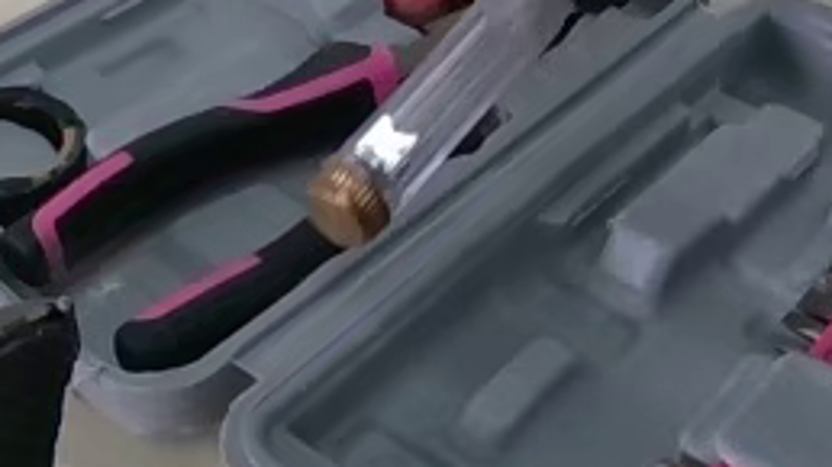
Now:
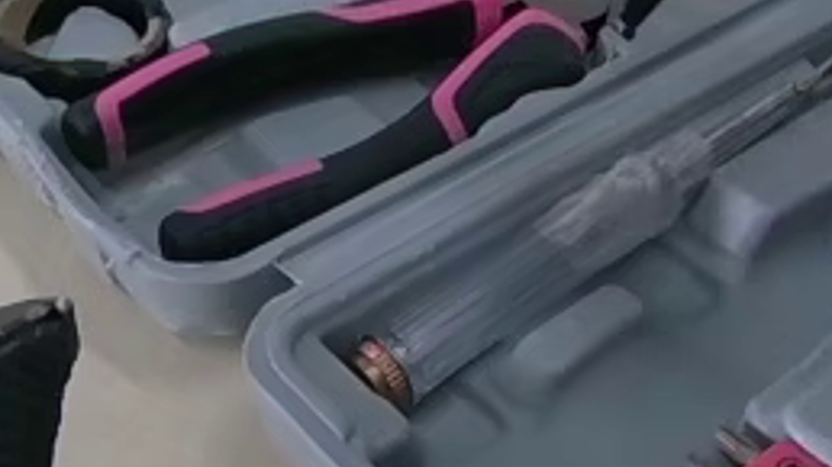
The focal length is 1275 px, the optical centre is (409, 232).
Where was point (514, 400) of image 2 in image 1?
[471, 459]
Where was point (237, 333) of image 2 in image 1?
[206, 431]
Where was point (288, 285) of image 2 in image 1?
[250, 380]
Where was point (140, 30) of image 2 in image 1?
[56, 141]
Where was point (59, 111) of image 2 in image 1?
out of view
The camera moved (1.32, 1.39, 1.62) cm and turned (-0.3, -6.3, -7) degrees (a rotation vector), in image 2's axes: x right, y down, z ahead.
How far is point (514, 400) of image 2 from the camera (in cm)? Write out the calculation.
Match in image 1: (471, 459)
Lens distortion: small
With the camera's turn undone = (471, 459) rotated by (0.3, 6.3, 7) degrees = (584, 469)
Parallax in x = 584 − 514 = 70 px
Pixels from centre = 584 − 409 = 175 px
Depth = (focal length × move right − pixels from centre × move ahead) / parallax = (1275 × 1.32 − 175 × 1.62) / 70 = (1683 − 283.5) / 70 = 1399.5 / 70 = 20.0 cm
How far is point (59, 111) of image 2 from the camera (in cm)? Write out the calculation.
Match in image 1: out of view, so can't triangulate
Estimated depth ≈ 25.4 cm
